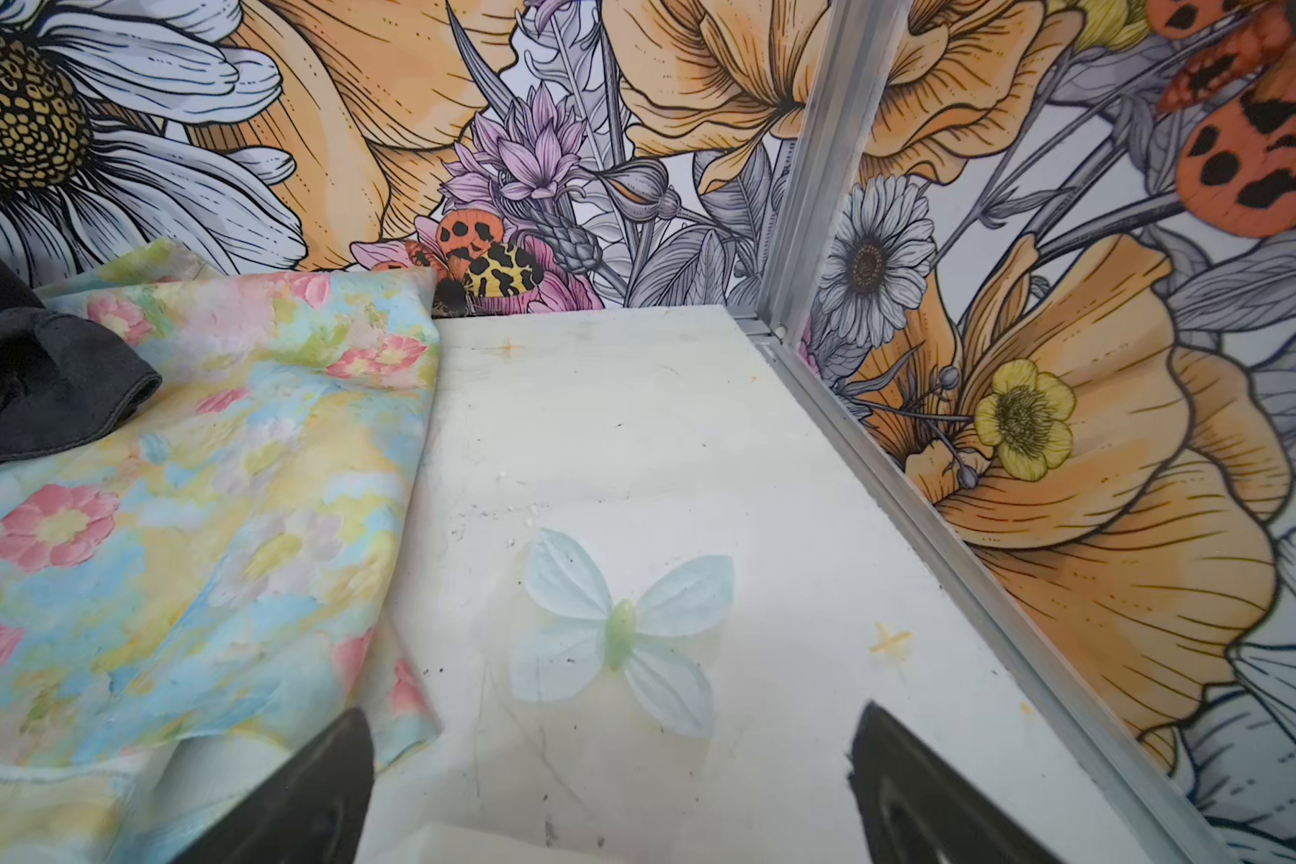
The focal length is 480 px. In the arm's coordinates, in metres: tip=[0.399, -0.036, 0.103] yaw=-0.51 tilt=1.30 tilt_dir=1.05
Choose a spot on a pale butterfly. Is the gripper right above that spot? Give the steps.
Pale butterfly: at (615, 636)
Going straight down, the gripper lands at: (594, 854)
Offset right in the picture ≈ 0.008 m
Offset up in the picture ≈ 0.073 m
Picture right, in the arm's axes = (cos(yaw), sin(yaw)) = (cos(-0.51), sin(-0.51)) = (0.873, -0.488)
Picture up, in the arm's axes = (-sin(yaw), cos(yaw)) = (0.488, 0.873)
Move = offset right * picture right + offset up * picture up = 0.008 * (0.873, -0.488) + 0.073 * (0.488, 0.873) = (0.043, 0.060) m
Target = tip + move = (0.399, -0.036) + (0.043, 0.060) = (0.442, 0.024) m
Length of the move = sqrt(0.043^2 + 0.060^2) = 0.074 m
Lined up (within 0.02 m)? 0.074 >= 0.02, so no
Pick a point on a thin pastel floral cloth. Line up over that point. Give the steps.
Thin pastel floral cloth: at (158, 538)
Going straight down, the gripper lands at: (594, 854)
Offset right in the picture ≈ -0.210 m
Offset up in the picture ≈ 0.113 m
Picture right, in the arm's axes = (cos(yaw), sin(yaw)) = (cos(-0.51), sin(-0.51)) = (0.873, -0.488)
Picture up, in the arm's axes = (-sin(yaw), cos(yaw)) = (0.488, 0.873)
Move = offset right * picture right + offset up * picture up = -0.210 * (0.873, -0.488) + 0.113 * (0.488, 0.873) = (-0.128, 0.201) m
Target = tip + move = (0.399, -0.036) + (-0.128, 0.201) = (0.271, 0.165) m
Length of the move = sqrt((-0.128)^2 + 0.201^2) = 0.238 m
Lined up to begin with (within 0.02 m)? 0.238 >= 0.02, so no
